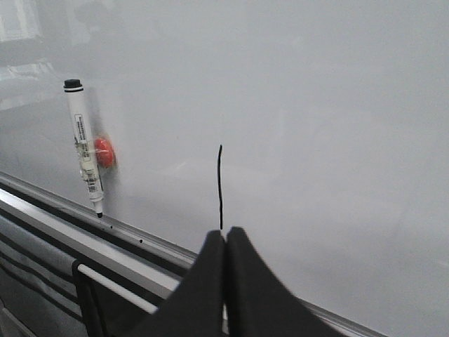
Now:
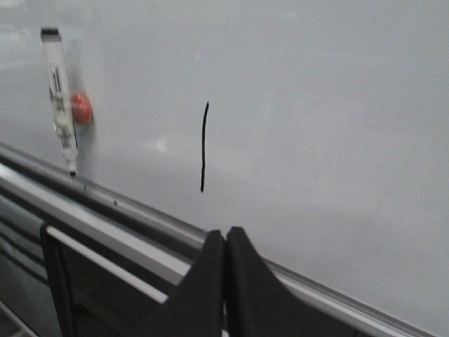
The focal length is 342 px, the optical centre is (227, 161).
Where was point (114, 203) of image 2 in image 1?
[140, 241]
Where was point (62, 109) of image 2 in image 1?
[86, 155]
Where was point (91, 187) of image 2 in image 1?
[117, 226]
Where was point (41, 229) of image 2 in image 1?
[72, 266]
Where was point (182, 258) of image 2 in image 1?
hidden
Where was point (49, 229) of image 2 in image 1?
[80, 267]
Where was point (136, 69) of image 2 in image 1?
[152, 113]
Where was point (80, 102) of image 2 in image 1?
[103, 146]
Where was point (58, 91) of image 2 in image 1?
[83, 139]
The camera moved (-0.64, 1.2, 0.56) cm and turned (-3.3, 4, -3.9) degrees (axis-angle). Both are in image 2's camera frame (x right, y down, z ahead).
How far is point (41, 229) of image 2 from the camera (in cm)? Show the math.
In image 1: (72, 266)
Lens distortion: small
With the camera's turn undone = (72, 266) rotated by (3.3, -4, 3.9) degrees = (39, 236)
Parallax in y = 236 - 229 = 7 px, too small to triangulate
Estimated depth ≈ 47.1 cm
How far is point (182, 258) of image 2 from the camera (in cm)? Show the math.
In image 1: hidden, so can't triangulate
Estimated depth ≈ 31.7 cm
